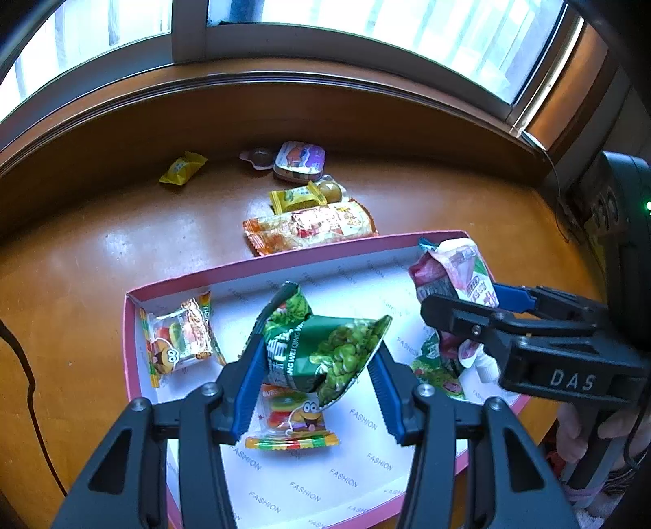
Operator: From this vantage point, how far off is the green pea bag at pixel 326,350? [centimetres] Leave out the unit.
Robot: 10.8
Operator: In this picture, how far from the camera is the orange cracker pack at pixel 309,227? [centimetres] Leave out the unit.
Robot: 18.4
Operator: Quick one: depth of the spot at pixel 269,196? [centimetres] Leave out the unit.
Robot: 21.1
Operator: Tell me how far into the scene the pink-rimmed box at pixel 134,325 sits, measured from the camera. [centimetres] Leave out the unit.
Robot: 12.1
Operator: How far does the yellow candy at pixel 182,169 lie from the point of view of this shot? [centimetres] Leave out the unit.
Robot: 20.0
